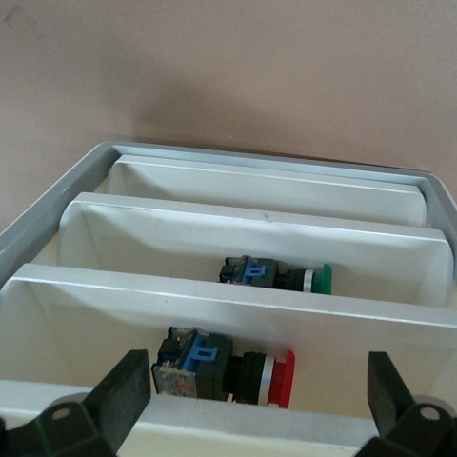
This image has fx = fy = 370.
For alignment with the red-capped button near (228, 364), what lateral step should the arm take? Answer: left 2.0 cm
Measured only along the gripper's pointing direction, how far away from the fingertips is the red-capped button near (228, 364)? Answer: ~4.3 cm
